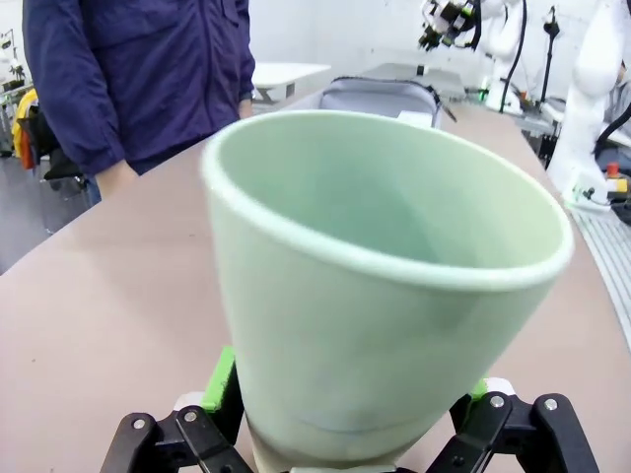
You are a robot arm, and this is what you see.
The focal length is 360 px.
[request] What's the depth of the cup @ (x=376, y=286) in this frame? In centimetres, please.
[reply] 5.1 centimetres
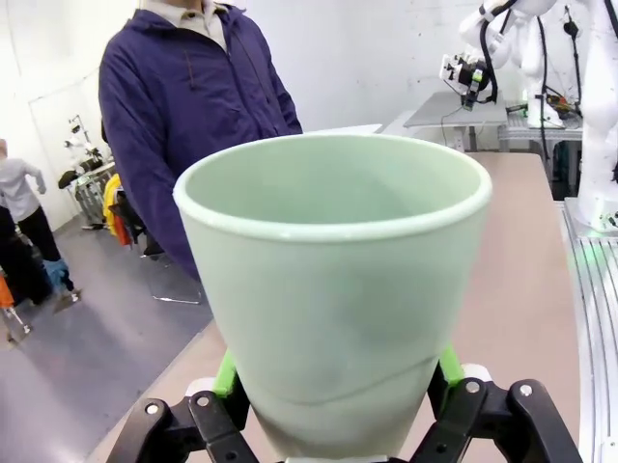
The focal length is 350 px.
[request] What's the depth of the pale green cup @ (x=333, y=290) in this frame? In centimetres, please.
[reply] 6.8 centimetres
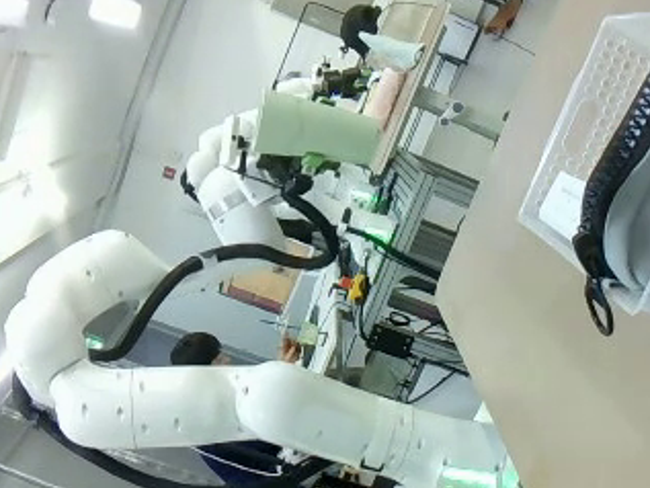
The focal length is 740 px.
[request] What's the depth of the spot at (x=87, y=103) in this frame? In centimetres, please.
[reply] 424.7 centimetres
